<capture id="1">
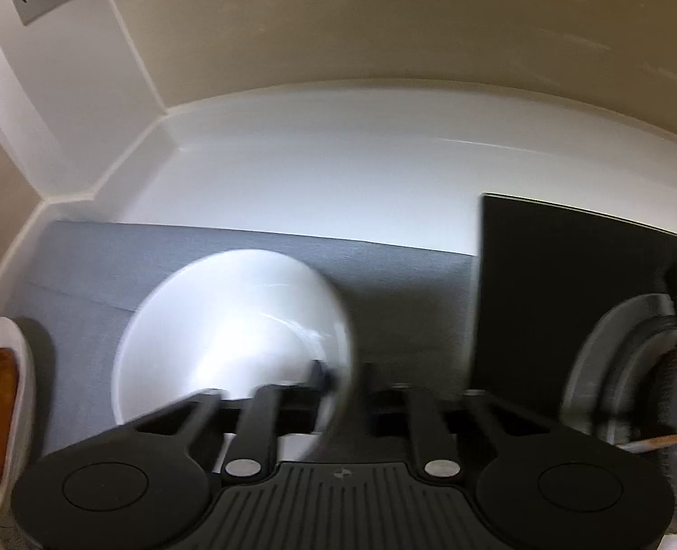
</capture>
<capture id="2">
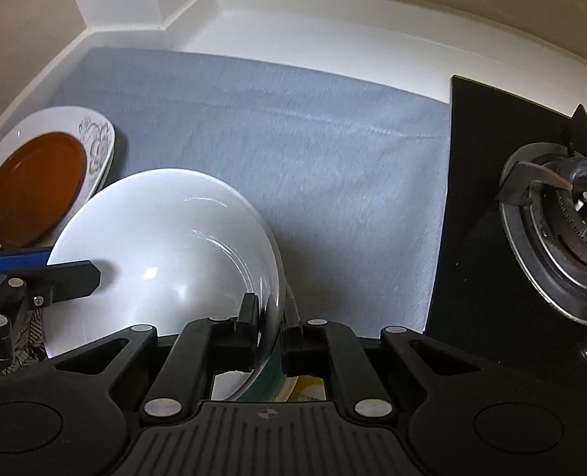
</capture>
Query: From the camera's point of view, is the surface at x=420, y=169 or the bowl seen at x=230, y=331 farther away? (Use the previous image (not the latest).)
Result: the surface at x=420, y=169
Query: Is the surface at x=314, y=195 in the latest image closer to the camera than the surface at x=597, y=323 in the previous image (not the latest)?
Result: nope
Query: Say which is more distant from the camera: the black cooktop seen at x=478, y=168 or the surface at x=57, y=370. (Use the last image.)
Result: the black cooktop seen at x=478, y=168
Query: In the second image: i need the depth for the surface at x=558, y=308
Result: 24.3 centimeters
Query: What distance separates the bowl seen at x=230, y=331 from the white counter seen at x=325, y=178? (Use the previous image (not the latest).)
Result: 17.4 centimeters
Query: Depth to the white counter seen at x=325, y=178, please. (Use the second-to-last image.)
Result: 29.0 centimeters
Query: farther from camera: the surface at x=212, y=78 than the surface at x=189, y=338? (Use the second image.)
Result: yep
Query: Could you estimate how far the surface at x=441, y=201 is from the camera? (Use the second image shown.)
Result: 27.7 centimeters
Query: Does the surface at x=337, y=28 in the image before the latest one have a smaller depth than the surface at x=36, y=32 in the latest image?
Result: yep
